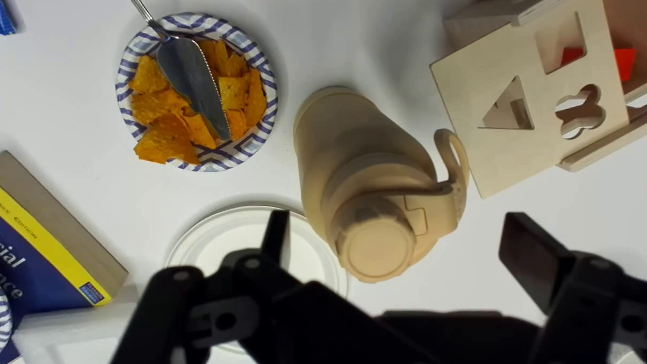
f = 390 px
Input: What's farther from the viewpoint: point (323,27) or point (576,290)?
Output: point (323,27)
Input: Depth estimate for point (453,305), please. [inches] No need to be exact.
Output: approximately 22 inches
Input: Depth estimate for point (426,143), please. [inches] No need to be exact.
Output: approximately 18 inches
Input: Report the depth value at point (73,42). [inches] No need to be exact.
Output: approximately 15 inches
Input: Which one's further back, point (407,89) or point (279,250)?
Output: point (407,89)
